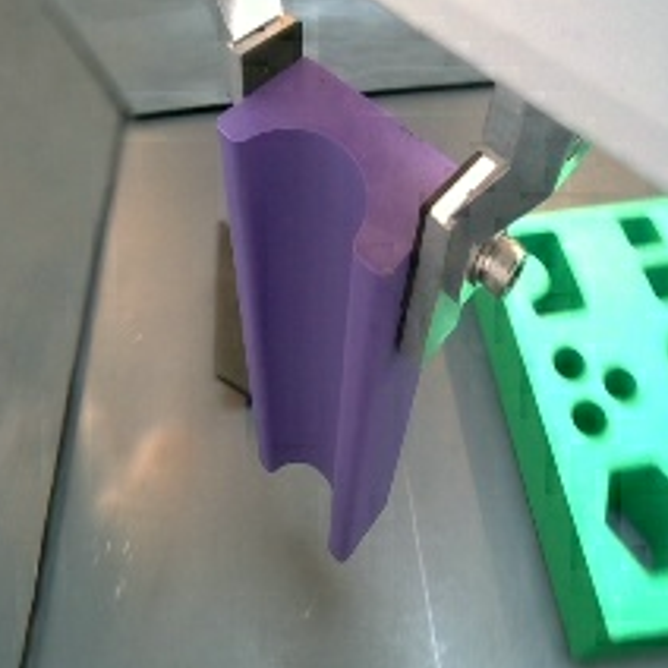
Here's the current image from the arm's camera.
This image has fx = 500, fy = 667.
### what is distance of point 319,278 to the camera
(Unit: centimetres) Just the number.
16.7

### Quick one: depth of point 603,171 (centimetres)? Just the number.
49.6

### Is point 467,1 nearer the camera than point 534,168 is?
yes

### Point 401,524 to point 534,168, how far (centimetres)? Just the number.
26.3

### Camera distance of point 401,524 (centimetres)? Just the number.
33.2

